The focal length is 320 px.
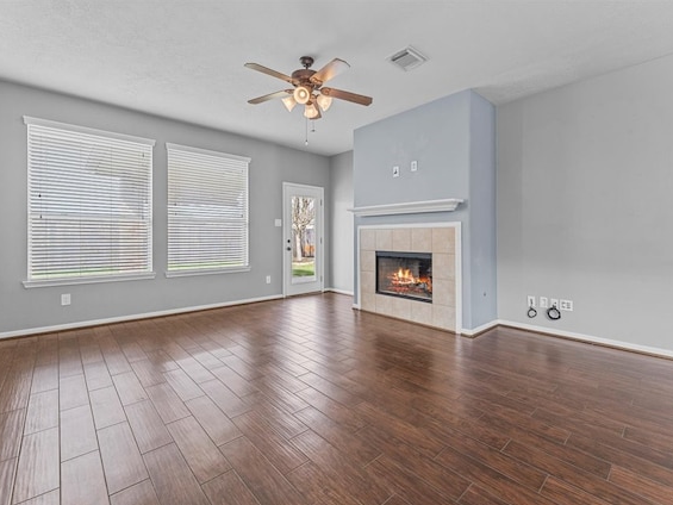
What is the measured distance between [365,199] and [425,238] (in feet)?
4.34

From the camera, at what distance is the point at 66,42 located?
2.89m

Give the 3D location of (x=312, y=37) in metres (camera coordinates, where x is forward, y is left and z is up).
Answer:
(2.75, 0.20, 1.86)

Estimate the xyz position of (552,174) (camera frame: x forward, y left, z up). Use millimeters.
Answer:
(3620, -2519, 909)

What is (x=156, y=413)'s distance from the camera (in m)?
2.10

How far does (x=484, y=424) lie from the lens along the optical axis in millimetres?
1902

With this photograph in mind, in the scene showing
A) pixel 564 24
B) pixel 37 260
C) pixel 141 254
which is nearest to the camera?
pixel 564 24

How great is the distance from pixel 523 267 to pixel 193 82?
4.44m

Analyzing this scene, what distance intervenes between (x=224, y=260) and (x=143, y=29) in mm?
3360

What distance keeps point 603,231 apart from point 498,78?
1.99m

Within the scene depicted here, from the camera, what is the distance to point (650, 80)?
9.80ft

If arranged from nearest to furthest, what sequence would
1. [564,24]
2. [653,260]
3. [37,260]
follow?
[564,24]
[653,260]
[37,260]

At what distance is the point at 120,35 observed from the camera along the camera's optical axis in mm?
2768

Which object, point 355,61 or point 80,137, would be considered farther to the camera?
point 80,137

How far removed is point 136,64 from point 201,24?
1.10 metres

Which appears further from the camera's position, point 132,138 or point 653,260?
point 132,138

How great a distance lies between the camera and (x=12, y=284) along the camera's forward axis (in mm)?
3690

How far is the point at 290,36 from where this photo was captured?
274cm

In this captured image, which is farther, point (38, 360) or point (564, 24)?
point (38, 360)

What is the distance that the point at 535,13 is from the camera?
2404 mm

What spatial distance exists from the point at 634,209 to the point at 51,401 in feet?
17.3

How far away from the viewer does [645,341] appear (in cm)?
304

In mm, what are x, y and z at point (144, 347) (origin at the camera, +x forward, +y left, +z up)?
(3386, 1998, -991)
